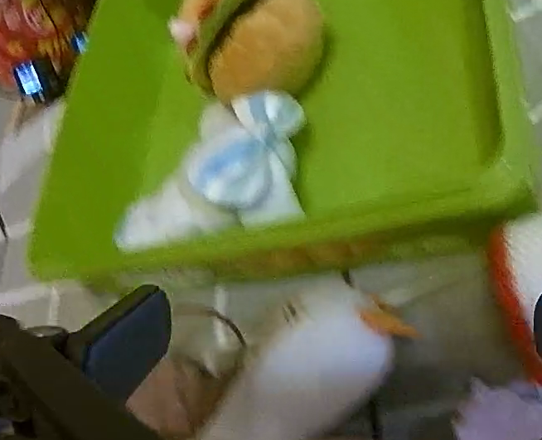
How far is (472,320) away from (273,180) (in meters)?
0.100

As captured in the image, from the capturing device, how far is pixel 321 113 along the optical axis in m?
0.316

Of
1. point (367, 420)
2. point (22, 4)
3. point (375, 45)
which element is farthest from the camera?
point (22, 4)

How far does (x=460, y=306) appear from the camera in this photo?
0.235 meters

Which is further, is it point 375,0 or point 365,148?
point 375,0

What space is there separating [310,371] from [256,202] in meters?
0.079

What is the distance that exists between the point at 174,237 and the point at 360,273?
8.5cm

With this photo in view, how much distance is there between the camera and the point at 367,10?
0.327 m

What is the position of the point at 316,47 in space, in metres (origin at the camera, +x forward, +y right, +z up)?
(0.300, 0.022, 0.086)

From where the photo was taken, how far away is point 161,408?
0.812ft

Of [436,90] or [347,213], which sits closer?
[347,213]

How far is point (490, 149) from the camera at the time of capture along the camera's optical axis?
0.250 m

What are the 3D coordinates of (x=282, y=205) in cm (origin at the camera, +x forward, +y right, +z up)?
(25.9, 0.5, 0.6)

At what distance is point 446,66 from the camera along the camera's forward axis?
28.1 centimetres

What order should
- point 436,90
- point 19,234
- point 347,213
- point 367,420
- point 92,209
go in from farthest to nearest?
point 19,234 → point 92,209 → point 436,90 → point 367,420 → point 347,213

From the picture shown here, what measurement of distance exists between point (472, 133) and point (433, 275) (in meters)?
0.065

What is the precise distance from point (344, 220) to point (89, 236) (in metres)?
0.185

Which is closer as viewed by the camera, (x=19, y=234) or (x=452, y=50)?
(x=452, y=50)

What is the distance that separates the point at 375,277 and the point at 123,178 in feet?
0.589

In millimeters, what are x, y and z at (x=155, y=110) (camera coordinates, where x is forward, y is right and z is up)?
(403, -78, 71)

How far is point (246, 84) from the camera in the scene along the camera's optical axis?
11.38 inches

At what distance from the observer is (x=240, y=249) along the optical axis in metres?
0.230

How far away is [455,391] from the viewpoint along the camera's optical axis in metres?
0.224
